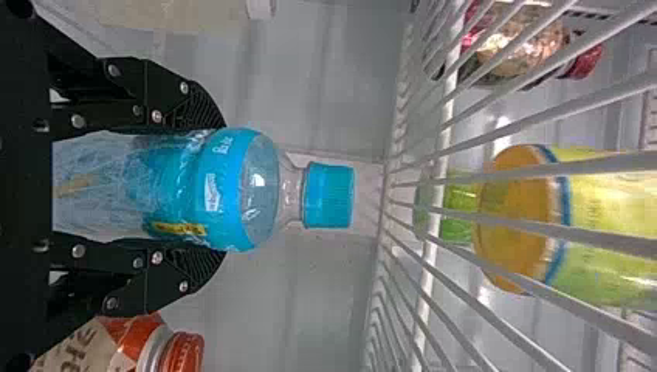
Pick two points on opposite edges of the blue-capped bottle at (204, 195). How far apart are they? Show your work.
Actual span ≈ 5.1 cm
Edges: (204, 132), (204, 244)
Apparent span = 244 - 132 = 112 px
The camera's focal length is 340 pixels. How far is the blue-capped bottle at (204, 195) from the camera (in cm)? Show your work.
Depth = focal length × actual span / apparent span = 340 × 5.1 / 112 = 15.5 cm
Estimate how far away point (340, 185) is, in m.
0.160
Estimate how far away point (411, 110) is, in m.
0.345
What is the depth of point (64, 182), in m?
0.152
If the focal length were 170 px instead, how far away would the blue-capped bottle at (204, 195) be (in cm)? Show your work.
Depth = focal length × actual span / apparent span = 170 × 5.1 / 112 = 7.7 cm
